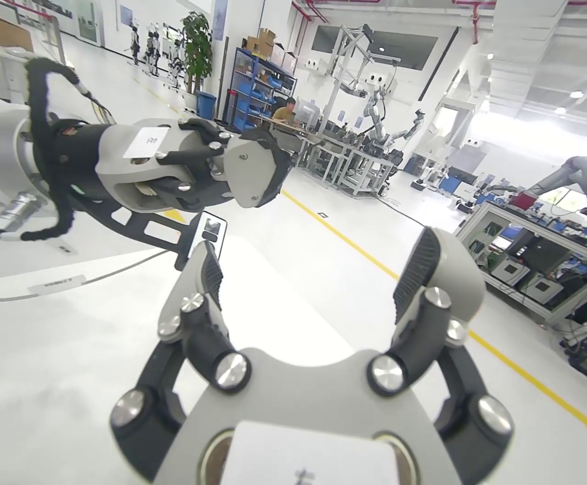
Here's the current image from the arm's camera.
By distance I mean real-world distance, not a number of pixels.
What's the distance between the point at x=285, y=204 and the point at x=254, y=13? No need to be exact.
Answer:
4.3 metres.
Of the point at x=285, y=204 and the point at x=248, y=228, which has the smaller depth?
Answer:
The point at x=248, y=228.
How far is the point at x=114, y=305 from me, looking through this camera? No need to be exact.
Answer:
0.3 metres.
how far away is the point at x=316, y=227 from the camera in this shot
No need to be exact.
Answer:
2.4 metres.
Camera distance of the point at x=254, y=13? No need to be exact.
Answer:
4.0 metres.
